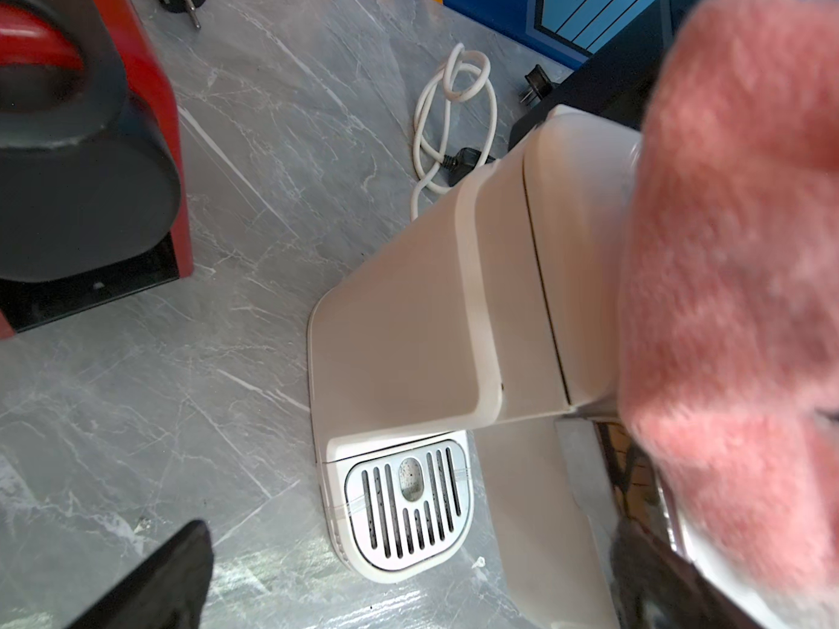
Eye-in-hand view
**Question:** How much should the end effector move right or left, up or down, and forward or back to get to the black plug located at 461,159 (m)?
**Answer:** 0.048 right, 0.030 up, 0.373 forward

**Question:** Robot, how far forward along the tool axis is the red coffee machine located at 35,200 from your fingertips (m)? Number only.
**Answer:** 0.045

**Question:** Find the left/right offset of the red coffee machine located at 35,200 relative to the tips of the gripper. (in m)
**Answer:** 0.099 left

**Question:** To aim at the red coffee machine located at 35,200, must I shift up or down in what my camera sees?
**Answer:** up

